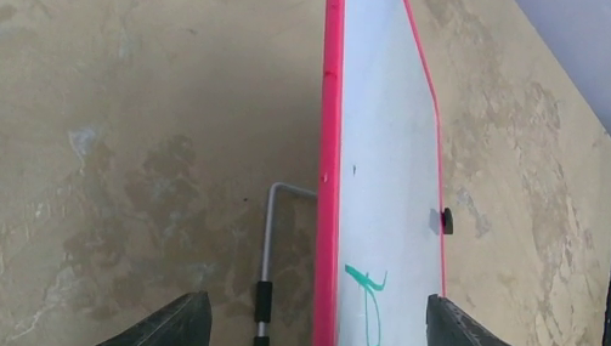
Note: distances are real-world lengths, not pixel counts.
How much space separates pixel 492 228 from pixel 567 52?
36.8 centimetres

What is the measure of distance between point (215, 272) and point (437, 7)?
0.405 m

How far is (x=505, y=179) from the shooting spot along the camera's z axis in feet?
1.844

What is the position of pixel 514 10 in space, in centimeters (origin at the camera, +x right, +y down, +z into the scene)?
(28.0, -21.6, 69.7)

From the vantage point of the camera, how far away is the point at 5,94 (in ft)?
0.953

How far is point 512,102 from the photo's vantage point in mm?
618

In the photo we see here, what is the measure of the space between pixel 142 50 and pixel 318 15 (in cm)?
16.9

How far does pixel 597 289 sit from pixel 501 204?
0.207 m

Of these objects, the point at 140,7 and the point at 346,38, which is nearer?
the point at 346,38

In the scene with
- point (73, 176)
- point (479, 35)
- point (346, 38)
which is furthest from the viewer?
point (479, 35)

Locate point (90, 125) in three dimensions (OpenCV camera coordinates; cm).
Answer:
(-12.3, -2.6, 31.2)

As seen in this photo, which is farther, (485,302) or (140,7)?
(485,302)

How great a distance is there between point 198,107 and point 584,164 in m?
0.565

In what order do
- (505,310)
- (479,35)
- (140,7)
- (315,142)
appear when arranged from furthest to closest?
1. (479,35)
2. (505,310)
3. (315,142)
4. (140,7)

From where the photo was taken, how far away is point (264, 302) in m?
0.335

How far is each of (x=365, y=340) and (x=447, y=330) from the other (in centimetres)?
7.6

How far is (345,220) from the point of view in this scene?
0.175 metres

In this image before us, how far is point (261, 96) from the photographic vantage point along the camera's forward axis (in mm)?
393

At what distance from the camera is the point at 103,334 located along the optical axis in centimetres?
27.8

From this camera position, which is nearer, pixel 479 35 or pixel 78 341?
pixel 78 341

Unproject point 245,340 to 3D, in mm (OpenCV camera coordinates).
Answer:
(-37, 106, 324)

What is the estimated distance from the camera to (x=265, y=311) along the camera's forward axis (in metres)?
0.334

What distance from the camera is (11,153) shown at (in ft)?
0.927
